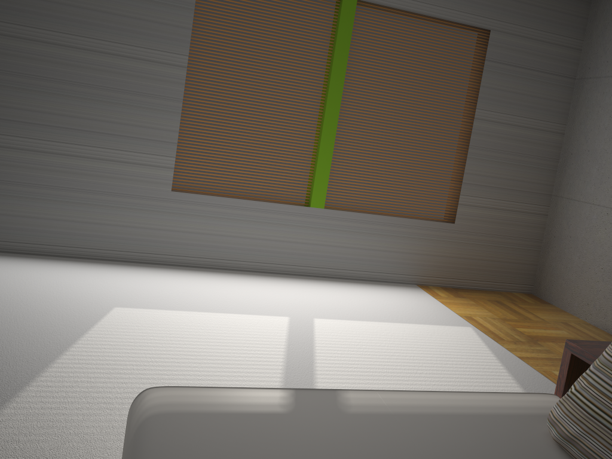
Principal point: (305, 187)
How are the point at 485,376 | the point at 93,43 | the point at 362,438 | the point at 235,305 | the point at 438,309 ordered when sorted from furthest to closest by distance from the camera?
the point at 438,309 > the point at 93,43 > the point at 235,305 > the point at 485,376 > the point at 362,438

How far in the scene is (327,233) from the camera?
16.5 ft

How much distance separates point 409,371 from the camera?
3.26 m

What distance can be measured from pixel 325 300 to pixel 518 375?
1561 millimetres

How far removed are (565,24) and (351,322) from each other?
3.76 meters

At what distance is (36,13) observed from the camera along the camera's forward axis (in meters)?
4.15

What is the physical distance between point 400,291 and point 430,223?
2.48 feet

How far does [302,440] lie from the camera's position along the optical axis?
4.79ft

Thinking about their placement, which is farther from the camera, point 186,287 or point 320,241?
point 320,241

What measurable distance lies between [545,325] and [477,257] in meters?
1.01

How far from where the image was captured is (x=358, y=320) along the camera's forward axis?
404 centimetres

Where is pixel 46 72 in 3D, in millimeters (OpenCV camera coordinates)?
(-2075, -921, 4221)

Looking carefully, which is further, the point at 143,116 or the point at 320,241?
the point at 320,241

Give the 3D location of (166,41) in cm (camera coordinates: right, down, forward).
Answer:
(-117, -122, 442)

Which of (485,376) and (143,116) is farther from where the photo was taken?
(143,116)

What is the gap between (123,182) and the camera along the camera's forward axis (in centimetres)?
449

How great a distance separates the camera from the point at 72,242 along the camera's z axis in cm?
445

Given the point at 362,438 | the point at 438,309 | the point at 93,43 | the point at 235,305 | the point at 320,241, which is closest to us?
the point at 362,438

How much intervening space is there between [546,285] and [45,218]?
4863 millimetres

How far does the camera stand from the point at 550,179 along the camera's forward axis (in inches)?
219

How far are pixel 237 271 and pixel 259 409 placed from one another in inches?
129

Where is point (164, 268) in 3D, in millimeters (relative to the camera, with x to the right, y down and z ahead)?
(-1230, 703, 4596)

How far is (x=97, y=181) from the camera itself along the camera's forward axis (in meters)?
4.43
